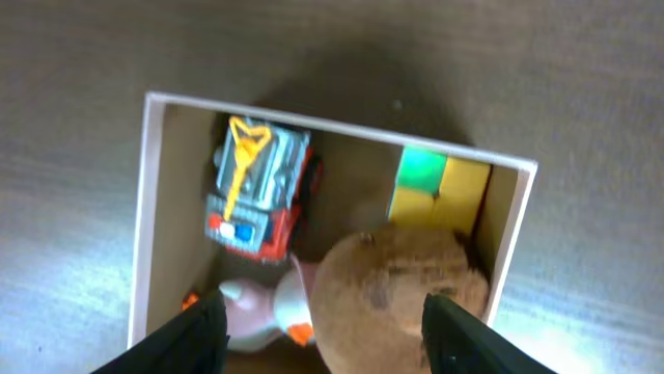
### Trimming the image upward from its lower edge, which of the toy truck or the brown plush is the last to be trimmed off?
the toy truck

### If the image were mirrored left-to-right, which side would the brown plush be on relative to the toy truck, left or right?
left

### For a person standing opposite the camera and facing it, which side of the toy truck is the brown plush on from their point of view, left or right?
left

